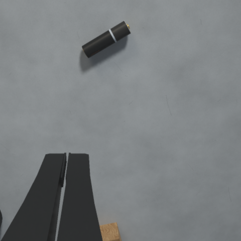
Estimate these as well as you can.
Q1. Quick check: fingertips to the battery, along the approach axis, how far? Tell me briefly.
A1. About 21.0 cm.

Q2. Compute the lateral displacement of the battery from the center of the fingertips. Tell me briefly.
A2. It's 2.2 cm to the right.

